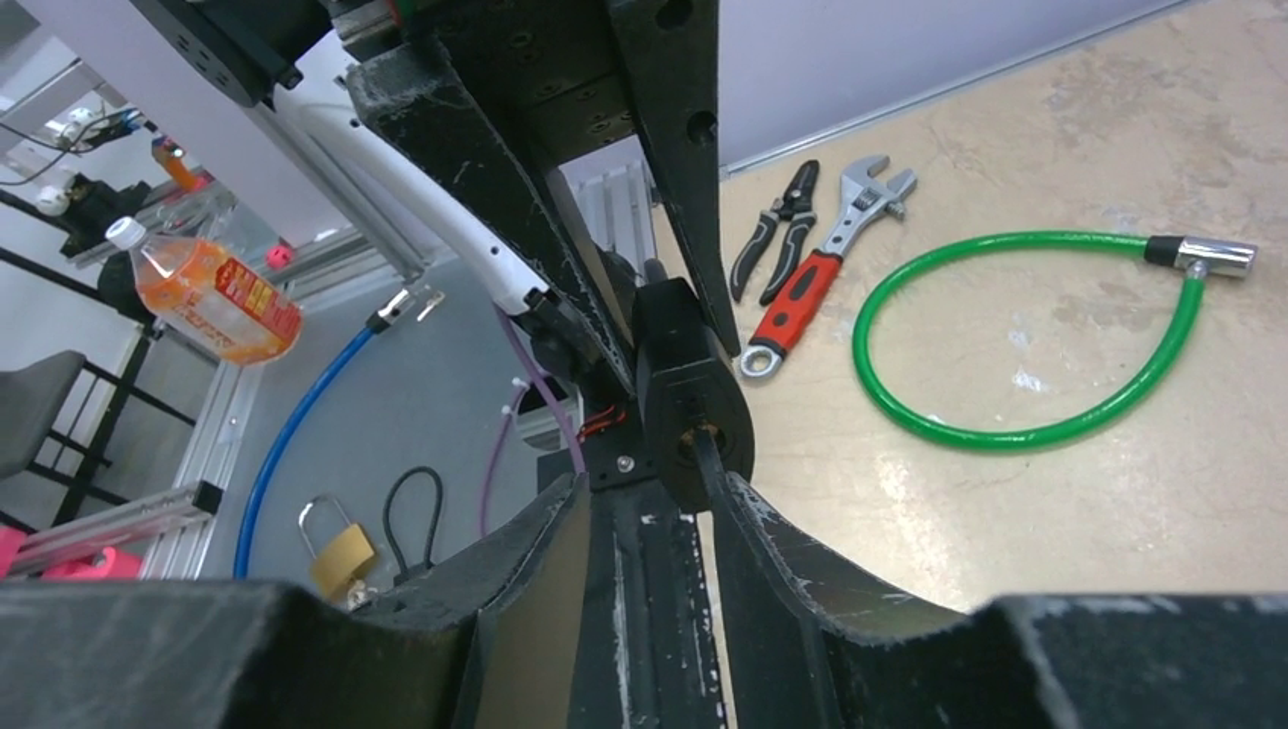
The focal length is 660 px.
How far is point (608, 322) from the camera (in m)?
0.189
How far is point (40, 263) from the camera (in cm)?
159.3
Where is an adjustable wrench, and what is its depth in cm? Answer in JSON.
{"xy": [869, 198], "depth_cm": 58.3}
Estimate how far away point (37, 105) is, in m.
0.817
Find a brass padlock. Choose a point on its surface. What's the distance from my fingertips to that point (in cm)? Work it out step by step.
Where the fingertips would meet: at (647, 490), depth ≈ 14.8 cm
Brass padlock: at (342, 565), depth ≈ 55.7 cm
Forward = object depth − fingertip depth = 55.7 − 14.8 = 40.9 cm
Right of the fingertips ≈ -26.5 cm
Down from the fingertips ≈ 13.7 cm
Straight-line distance = √(forward² + right² + down²) = √(40.9² + (-26.5)² + 13.7²) = 50.6 cm
